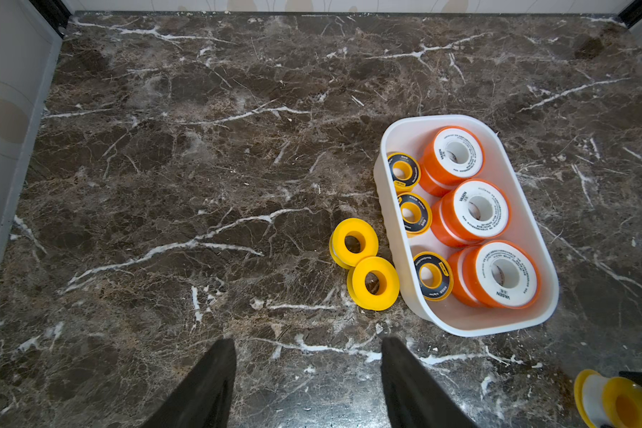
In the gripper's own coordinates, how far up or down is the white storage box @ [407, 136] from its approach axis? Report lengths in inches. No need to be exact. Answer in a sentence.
The gripper's vertical error to the white storage box @ [407, 136], expressed in its own frame, is 1 inch up.

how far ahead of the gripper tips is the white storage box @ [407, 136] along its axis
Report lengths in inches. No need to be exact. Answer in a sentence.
Ignoring sideways offset, the white storage box @ [407, 136] is ahead of the fingertips along the tool axis by 11 inches.

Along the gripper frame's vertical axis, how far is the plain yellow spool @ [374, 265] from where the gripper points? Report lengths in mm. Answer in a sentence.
The gripper's vertical error to the plain yellow spool @ [374, 265], expressed in its own frame, is 95 millimeters down.

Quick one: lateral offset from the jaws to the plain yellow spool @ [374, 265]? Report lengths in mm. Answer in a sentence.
The sideways correction needed to align the end effector with the plain yellow spool @ [374, 265] is 82 millimeters right.

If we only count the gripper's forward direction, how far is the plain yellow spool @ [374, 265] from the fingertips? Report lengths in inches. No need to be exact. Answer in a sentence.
The approach-axis offset between the TCP and the plain yellow spool @ [374, 265] is 7 inches.

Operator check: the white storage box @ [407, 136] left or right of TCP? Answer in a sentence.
The lateral correction needed for the white storage box @ [407, 136] is to the right.

